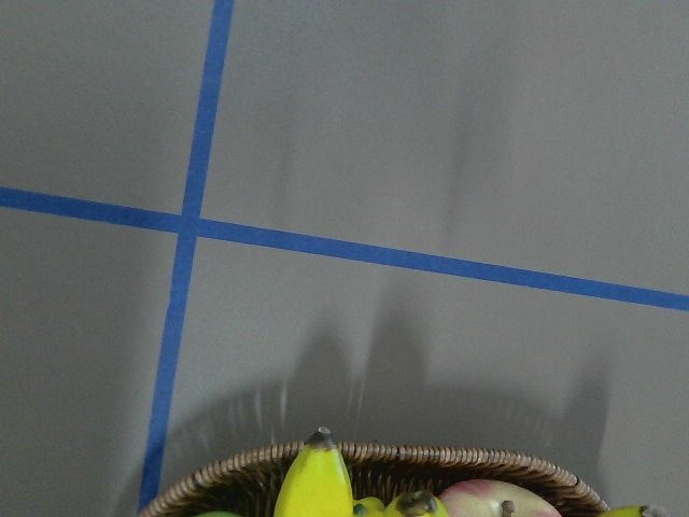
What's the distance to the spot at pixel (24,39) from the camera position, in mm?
237 mm
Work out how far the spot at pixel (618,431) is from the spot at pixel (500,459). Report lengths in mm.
112 mm
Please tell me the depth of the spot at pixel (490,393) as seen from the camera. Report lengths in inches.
11.7 in
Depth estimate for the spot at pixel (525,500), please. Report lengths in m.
0.256 m
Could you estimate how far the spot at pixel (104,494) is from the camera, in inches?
10.6 in
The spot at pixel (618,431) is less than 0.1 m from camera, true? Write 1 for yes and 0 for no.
0
